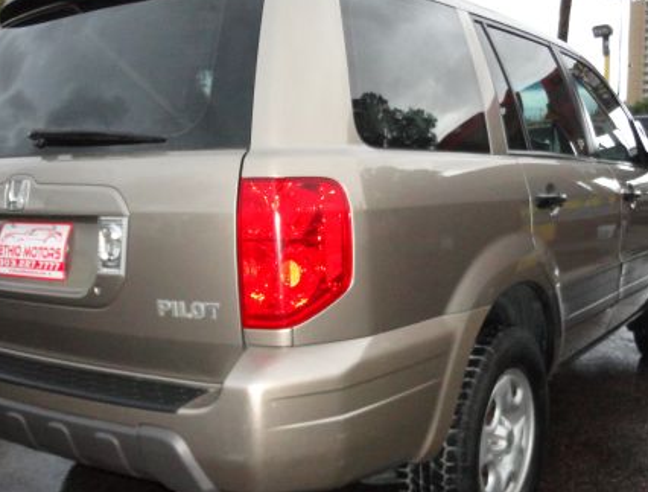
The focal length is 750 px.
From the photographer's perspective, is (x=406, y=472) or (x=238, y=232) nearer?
(x=238, y=232)

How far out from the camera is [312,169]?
5.93 ft

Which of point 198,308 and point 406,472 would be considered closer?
point 198,308

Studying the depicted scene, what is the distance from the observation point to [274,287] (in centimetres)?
177

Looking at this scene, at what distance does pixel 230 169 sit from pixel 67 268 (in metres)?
0.58

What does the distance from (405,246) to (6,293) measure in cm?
116

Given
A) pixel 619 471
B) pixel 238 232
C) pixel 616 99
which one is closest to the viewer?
pixel 238 232

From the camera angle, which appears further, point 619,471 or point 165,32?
point 619,471

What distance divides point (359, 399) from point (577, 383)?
2.78m

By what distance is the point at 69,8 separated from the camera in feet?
7.84

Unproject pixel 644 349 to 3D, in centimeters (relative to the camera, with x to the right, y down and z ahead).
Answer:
(195, 63, 463)

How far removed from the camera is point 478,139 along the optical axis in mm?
2477

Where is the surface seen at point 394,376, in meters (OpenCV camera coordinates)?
(0.18, 0.33, 1.91)

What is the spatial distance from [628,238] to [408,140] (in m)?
1.91

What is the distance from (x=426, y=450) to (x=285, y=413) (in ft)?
1.74

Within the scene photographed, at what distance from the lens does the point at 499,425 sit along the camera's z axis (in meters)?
2.50

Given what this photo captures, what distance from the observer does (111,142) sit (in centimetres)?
201

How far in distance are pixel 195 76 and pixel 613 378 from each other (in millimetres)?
3291

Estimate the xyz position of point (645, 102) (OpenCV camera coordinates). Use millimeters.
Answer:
(27574, -12271, 65504)

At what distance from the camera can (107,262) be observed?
6.35 feet

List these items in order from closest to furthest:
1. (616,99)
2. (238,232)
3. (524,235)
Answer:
1. (238,232)
2. (524,235)
3. (616,99)

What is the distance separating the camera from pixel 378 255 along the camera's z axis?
1.88m

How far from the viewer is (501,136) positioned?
2601mm
